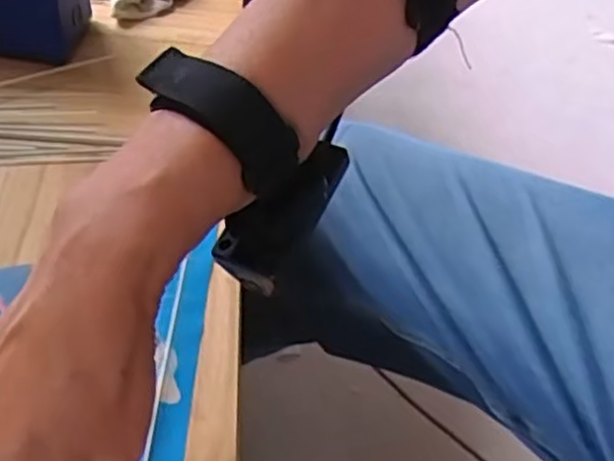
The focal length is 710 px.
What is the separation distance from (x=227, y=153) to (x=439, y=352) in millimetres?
289

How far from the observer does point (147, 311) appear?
0.826 feet

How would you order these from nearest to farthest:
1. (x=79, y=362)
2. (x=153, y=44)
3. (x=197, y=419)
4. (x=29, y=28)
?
(x=79, y=362), (x=197, y=419), (x=29, y=28), (x=153, y=44)

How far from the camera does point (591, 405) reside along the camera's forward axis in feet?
1.378

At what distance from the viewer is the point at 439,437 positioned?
942mm

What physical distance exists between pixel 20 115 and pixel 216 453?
269mm

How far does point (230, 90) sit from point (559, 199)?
0.954 ft

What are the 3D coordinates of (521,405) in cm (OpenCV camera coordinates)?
(12.8, 10.4, 45.3)

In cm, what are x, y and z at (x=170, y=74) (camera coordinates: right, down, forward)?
(-5.2, -5.9, 26.2)

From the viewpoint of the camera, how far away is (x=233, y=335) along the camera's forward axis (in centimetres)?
39.0

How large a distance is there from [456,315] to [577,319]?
72mm

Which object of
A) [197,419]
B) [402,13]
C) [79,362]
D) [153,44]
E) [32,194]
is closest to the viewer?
[79,362]

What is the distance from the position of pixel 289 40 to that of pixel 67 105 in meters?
0.269

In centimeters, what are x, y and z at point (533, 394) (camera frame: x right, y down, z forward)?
(13.3, 9.6, 44.7)

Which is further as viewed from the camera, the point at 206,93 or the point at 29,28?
the point at 29,28

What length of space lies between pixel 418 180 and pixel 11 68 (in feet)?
0.995

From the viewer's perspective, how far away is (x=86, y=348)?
0.239 m

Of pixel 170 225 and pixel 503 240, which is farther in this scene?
pixel 503 240

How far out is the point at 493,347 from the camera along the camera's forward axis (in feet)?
1.511

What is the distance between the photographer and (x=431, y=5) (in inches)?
11.26

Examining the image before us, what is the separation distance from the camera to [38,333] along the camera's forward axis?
0.785ft

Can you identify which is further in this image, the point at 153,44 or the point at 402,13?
the point at 153,44

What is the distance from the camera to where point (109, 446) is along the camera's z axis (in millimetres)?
254
